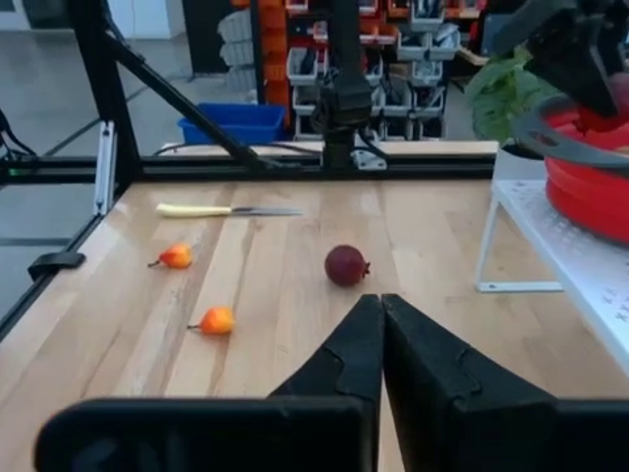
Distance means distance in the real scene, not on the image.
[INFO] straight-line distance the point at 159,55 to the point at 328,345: 528.5 cm
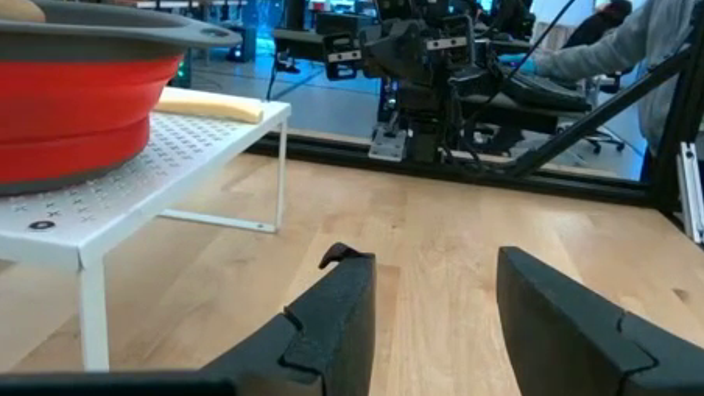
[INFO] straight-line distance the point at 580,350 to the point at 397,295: 38.8 cm
